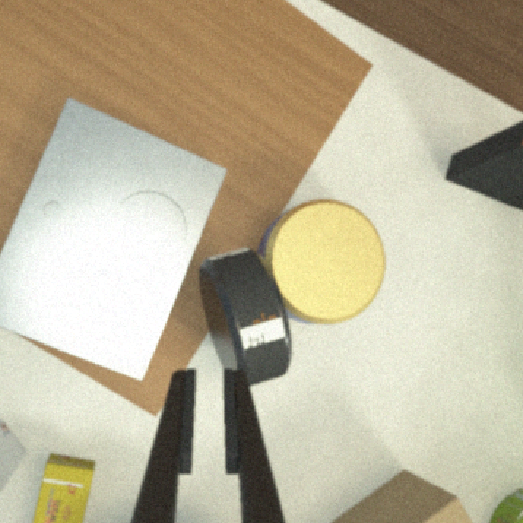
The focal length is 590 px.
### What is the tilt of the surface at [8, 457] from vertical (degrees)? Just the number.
0

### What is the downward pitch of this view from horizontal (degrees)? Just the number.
75

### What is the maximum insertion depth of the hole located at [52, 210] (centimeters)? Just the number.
0.5

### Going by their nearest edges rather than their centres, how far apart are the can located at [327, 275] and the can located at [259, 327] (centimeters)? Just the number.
0.8

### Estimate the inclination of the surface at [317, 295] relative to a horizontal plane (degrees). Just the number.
0

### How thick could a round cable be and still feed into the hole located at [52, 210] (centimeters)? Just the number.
1.2

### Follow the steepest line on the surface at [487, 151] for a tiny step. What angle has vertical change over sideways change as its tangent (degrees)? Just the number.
90

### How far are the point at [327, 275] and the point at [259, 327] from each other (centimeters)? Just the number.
8.4

